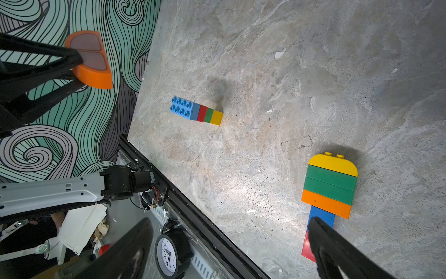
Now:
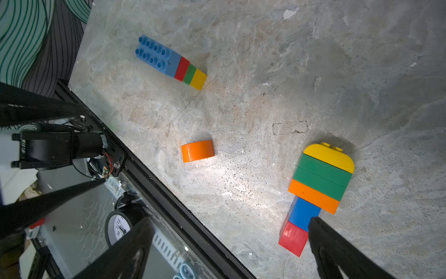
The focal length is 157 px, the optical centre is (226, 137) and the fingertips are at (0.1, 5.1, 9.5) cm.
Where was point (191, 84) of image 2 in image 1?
[211, 122]
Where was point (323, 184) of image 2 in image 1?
[332, 190]
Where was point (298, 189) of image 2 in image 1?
[310, 198]
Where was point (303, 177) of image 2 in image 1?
[313, 186]
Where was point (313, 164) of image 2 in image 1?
[319, 173]
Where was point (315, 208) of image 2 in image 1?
[329, 215]
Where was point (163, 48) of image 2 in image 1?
[187, 102]
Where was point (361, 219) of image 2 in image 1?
[384, 224]
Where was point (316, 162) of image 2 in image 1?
[321, 170]
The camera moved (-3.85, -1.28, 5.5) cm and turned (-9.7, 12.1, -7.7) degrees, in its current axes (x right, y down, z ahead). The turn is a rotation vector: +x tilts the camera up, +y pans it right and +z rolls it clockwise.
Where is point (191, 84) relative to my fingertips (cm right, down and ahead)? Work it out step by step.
Same point in image 1: (211, 122)
Lens distortion: small
With the camera's turn undone = (211, 122) rotated by (9.7, -12.1, 7.7) degrees = (179, 89)
Parallax in x = 179 - 191 = -12 px
Pixels from centre = 179 - 226 = -47 px
Depth = (focal length · move right - pixels from centre · move ahead) / parallax = (157 · (-3.85) - (-47) · 5.5) / (-12) = (-604.45 - (-258.5)) / (-12) = -345.95 / (-12) = 28.8 cm
Right of the camera ≈ -6.5 cm
Down from the camera ≈ -9.0 cm
From the fingertips = (right, down, depth) - fingertips = (-6.5, -9.0, 28.8) - (0.1, 5.1, 9.5) = (-6.6, -14.1, 19.3) cm
Would the fingertips close on that exact spot? no
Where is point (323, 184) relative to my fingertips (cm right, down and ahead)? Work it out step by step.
Same point in image 1: (332, 190)
Lens distortion: small
With the camera's turn undone = (332, 190) rotated by (9.7, -12.1, 7.7) degrees = (281, 168)
Parallax in x = 281 - 323 = -42 px
Pixels from centre = 281 - 226 = 55 px
Depth = (focal length · move right - pixels from centre · move ahead) / parallax = (157 · (-3.85) - 55 · 5.5) / (-42) = (-604.45 - 302.5) / (-42) = -906.95 / (-42) = 21.6 cm
Right of the camera ≈ 13.3 cm
Down from the camera ≈ 6.0 cm
From the fingertips = (right, down, depth) - fingertips = (13.3, 6.0, 21.6) - (0.1, 5.1, 9.5) = (13.2, 0.9, 12.1) cm
Would the fingertips close on that exact spot? no
